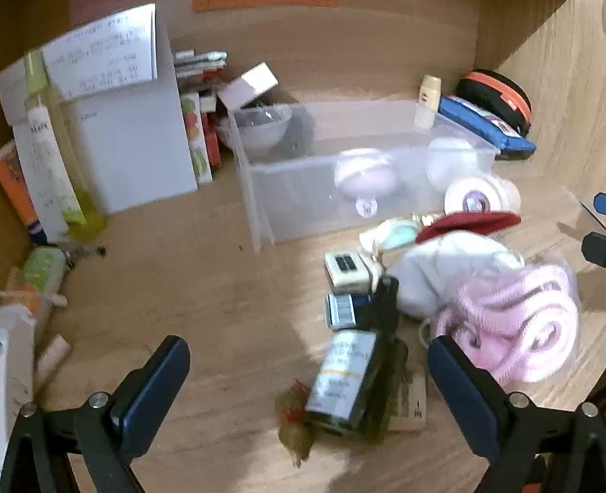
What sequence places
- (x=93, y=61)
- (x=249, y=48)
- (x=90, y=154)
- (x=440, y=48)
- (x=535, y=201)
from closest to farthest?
1. (x=93, y=61)
2. (x=90, y=154)
3. (x=535, y=201)
4. (x=249, y=48)
5. (x=440, y=48)

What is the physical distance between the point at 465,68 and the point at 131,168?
612mm

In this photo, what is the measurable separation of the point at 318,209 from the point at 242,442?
0.176 metres

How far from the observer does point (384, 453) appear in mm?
122

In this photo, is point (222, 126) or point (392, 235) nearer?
point (392, 235)

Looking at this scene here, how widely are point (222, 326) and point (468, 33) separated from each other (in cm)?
64.4

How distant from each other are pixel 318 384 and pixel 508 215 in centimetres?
18.0

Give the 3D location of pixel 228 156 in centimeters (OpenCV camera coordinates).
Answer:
(-10.2, -12.4, 38.0)

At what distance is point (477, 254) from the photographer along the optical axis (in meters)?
0.172

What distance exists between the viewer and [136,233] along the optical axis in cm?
26.6

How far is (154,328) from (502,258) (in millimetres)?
249

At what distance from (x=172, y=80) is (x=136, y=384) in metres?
0.273

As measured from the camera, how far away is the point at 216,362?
0.549 feet

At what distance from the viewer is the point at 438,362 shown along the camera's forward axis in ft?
0.307

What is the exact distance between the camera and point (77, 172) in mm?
231

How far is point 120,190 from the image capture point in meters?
0.286

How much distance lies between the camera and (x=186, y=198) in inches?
12.18

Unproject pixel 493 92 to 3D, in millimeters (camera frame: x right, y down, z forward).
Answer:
(320, -264, 367)

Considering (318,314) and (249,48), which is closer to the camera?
(318,314)

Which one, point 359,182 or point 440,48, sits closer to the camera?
point 359,182

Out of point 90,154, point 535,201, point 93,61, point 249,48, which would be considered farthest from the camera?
point 249,48

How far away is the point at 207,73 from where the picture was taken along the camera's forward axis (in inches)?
10.22

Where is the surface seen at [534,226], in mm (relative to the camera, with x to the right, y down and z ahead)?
(271, -26, 264)
